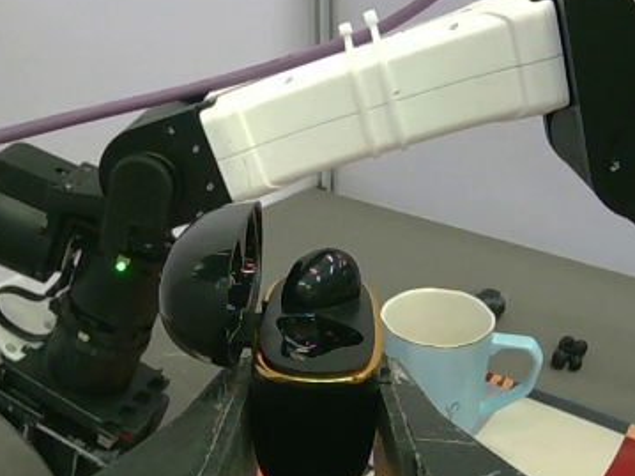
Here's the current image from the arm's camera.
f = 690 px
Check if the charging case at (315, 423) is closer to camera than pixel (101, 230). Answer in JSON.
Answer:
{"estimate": true}
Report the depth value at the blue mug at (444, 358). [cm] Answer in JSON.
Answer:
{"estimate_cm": 47.2}
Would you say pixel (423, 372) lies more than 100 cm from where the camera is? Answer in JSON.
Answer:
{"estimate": false}
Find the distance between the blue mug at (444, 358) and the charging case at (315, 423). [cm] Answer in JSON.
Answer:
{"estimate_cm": 36.4}
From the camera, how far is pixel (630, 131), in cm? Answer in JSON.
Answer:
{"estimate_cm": 33.0}
